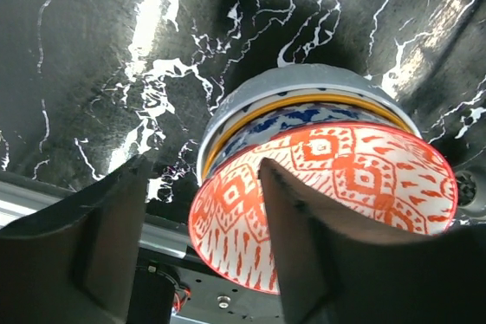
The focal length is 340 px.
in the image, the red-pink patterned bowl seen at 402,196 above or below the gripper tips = below
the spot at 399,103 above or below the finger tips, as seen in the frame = above
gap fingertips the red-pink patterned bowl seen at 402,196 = 10.0 cm
